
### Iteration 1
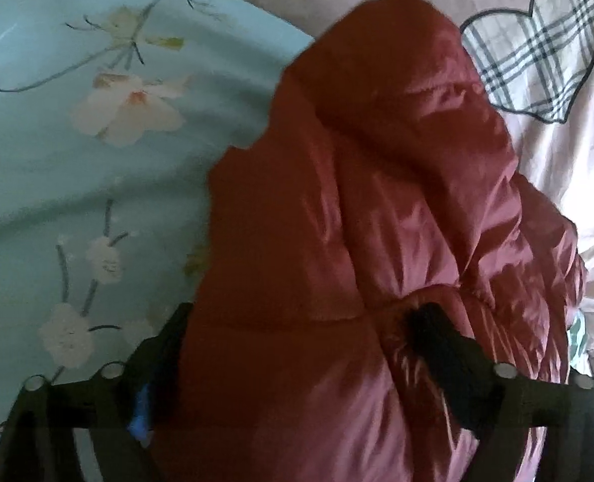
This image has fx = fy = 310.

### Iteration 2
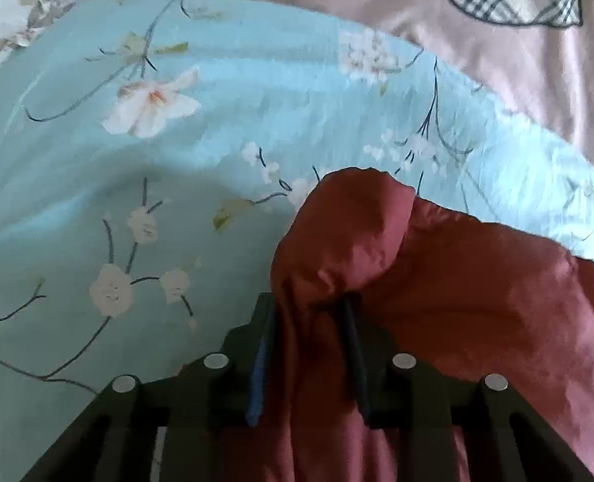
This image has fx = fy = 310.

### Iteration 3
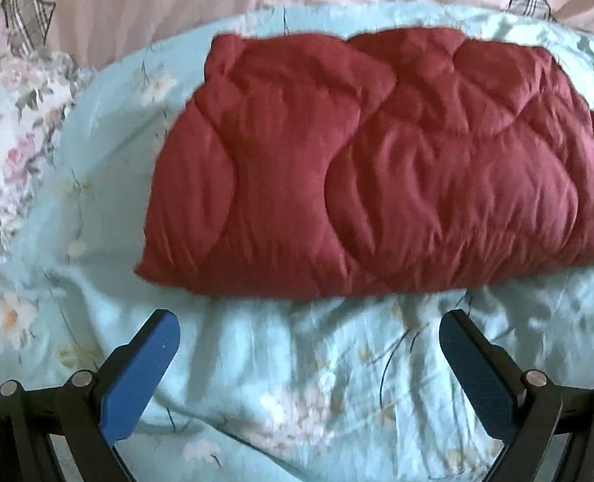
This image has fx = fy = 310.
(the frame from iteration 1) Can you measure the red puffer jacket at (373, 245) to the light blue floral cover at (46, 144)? 169 millimetres
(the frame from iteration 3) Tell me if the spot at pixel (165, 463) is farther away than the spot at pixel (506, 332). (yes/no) no
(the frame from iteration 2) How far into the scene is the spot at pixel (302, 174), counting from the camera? 210 millimetres
